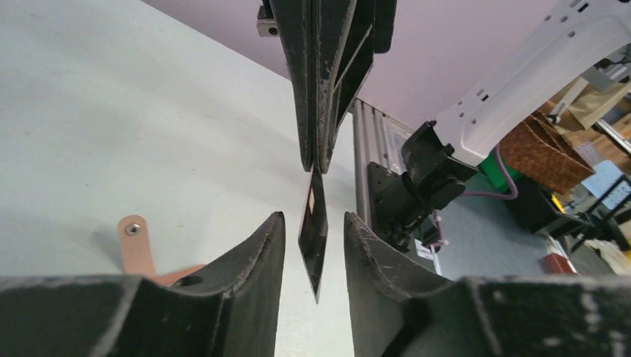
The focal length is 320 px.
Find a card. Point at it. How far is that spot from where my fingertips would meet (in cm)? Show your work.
Where the fingertips would meet: pixel (313, 217), depth: about 14.9 cm
Card: pixel (315, 227), depth: about 13.5 cm
Forward = object depth - fingertip depth = 13.5 - 14.9 = -1.4 cm
Right of the fingertips: about 0.1 cm
Down from the fingertips: about 0.2 cm
Distance = sqrt(forward^2 + right^2 + down^2) = sqrt((-1.4)^2 + 0.1^2 + 0.2^2) = 1.4 cm
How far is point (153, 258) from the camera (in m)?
0.275
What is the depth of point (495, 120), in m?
0.344
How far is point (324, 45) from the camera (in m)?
0.132
